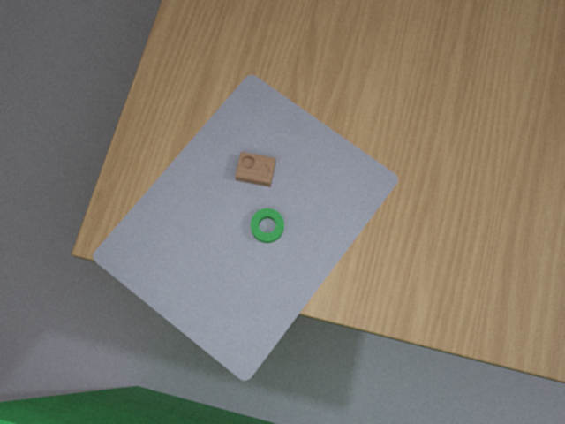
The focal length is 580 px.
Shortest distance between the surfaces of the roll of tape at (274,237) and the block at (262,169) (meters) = 0.05
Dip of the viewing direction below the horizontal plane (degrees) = 75
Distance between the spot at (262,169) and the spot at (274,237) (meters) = 0.13
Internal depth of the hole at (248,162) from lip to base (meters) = 0.01
